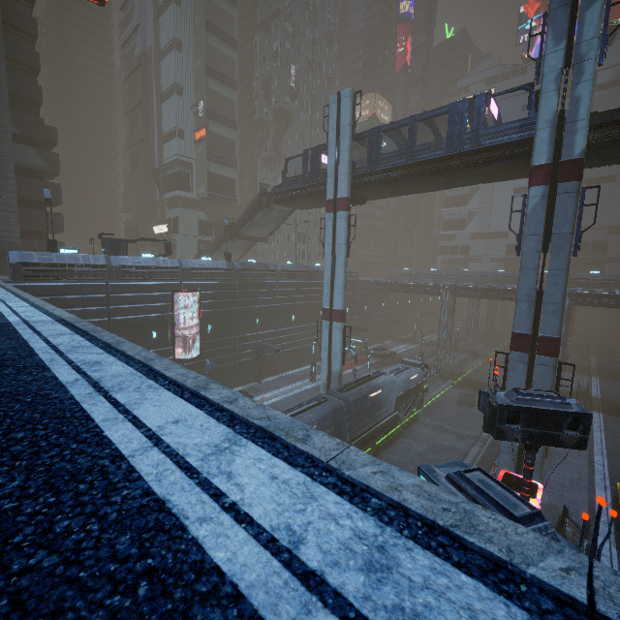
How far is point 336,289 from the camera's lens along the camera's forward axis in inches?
1014

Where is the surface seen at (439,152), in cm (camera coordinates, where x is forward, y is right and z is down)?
(2078, 867, -1055)

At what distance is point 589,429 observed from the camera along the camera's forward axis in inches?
372

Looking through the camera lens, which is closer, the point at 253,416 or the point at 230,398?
the point at 253,416

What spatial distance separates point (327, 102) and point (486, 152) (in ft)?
177

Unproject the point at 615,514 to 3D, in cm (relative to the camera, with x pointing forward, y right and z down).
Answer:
(408, 402, 270)

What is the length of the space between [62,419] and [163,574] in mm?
1834

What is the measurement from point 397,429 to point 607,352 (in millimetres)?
55238

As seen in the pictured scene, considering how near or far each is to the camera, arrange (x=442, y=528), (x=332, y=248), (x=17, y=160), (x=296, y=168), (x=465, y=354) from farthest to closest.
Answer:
(x=296, y=168) > (x=465, y=354) > (x=17, y=160) > (x=332, y=248) > (x=442, y=528)

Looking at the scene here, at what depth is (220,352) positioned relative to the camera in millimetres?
32812

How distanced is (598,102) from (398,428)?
261ft

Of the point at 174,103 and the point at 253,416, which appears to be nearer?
the point at 253,416

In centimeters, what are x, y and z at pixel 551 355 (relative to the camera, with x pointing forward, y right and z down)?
(1655, 1290, 240)

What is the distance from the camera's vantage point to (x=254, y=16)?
61.9m

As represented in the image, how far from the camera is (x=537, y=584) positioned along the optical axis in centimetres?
126

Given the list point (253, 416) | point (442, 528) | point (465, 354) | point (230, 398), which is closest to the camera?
point (442, 528)

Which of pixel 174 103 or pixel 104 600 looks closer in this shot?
pixel 104 600

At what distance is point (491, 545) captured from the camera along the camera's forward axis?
4.56 ft

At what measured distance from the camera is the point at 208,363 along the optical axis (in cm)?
2647

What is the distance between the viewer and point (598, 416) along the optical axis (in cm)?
3044

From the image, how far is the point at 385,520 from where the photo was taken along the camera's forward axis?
1.58 metres

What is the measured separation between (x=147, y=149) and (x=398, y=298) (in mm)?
53227

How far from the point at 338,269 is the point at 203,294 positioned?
14.0 m
